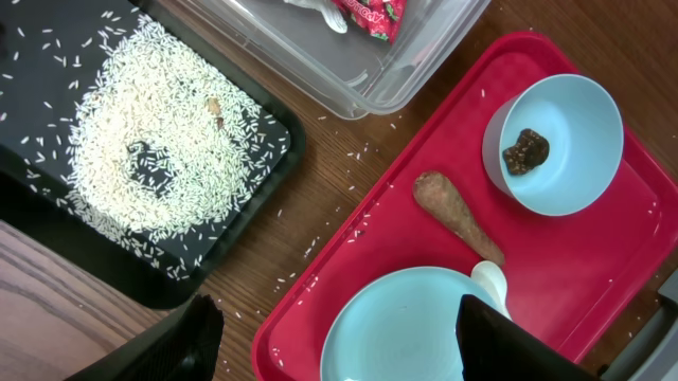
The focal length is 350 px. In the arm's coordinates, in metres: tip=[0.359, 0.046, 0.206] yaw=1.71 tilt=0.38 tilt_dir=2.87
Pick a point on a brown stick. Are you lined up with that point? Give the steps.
Brown stick: at (439, 199)
Going straight down, the gripper lands at: (299, 203)
Offset right in the image ≈ 0.117 m
Offset up in the image ≈ 0.008 m
Image right, in the arm's axes = (cos(yaw), sin(yaw)) = (cos(1.71), sin(1.71)) = (-0.139, 0.990)
Image up, in the arm's axes = (-sin(yaw), cos(yaw)) = (-0.990, -0.139)
Move = offset right × image right + offset up × image up = 0.117 × (-0.139, 0.990) + 0.008 × (-0.990, -0.139) = (-0.024, 0.115) m
Target = tip + move = (0.359, 0.046) + (-0.024, 0.115) = (0.335, 0.161) m
Distance to move = √((-0.024)² + 0.115²) = 0.117 m
Lined up (within 0.02 m)? 0.117 ≥ 0.02, so no
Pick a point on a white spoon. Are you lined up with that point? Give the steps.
White spoon: at (488, 276)
Going straight down, the gripper lands at: (299, 203)
Offset right in the image ≈ 0.182 m
Offset up in the image ≈ -0.071 m
Image right, in the arm's axes = (cos(yaw), sin(yaw)) = (cos(1.71), sin(1.71)) = (-0.139, 0.990)
Image up, in the arm's axes = (-sin(yaw), cos(yaw)) = (-0.990, -0.139)
Move = offset right × image right + offset up × image up = 0.182 × (-0.139, 0.990) + (-0.071) × (-0.990, -0.139) = (0.045, 0.190) m
Target = tip + move = (0.359, 0.046) + (0.045, 0.190) = (0.404, 0.236) m
Distance to move = √(0.045² + 0.190²) = 0.195 m
Lined up (within 0.02 m)? 0.195 ≥ 0.02, so no
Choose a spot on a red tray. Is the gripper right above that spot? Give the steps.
Red tray: at (585, 257)
Going straight down, the gripper lands at: (299, 203)
Offset right in the image ≈ 0.304 m
Offset up in the image ≈ -0.061 m
Image right, in the arm's axes = (cos(yaw), sin(yaw)) = (cos(1.71), sin(1.71)) = (-0.139, 0.990)
Image up, in the arm's axes = (-sin(yaw), cos(yaw)) = (-0.990, -0.139)
Move = offset right × image right + offset up × image up = 0.304 × (-0.139, 0.990) + (-0.061) × (-0.990, -0.139) = (0.018, 0.309) m
Target = tip + move = (0.359, 0.046) + (0.018, 0.309) = (0.377, 0.355) m
Distance to move = √(0.018² + 0.309²) = 0.310 m
Lined up (within 0.02 m)? 0.310 ≥ 0.02, so no
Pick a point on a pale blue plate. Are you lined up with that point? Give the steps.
Pale blue plate: at (392, 338)
Going straight down, the gripper lands at: (299, 203)
Offset right in the image ≈ 0.091 m
Offset up in the image ≈ -0.132 m
Image right, in the arm's axes = (cos(yaw), sin(yaw)) = (cos(1.71), sin(1.71)) = (-0.139, 0.990)
Image up, in the arm's axes = (-sin(yaw), cos(yaw)) = (-0.990, -0.139)
Move = offset right × image right + offset up × image up = 0.091 × (-0.139, 0.990) + (-0.132) × (-0.990, -0.139) = (0.118, 0.108) m
Target = tip + move = (0.359, 0.046) + (0.118, 0.108) = (0.477, 0.154) m
Distance to move = √(0.118² + 0.108²) = 0.160 m
Lined up (within 0.02 m)? 0.160 ≥ 0.02, so no
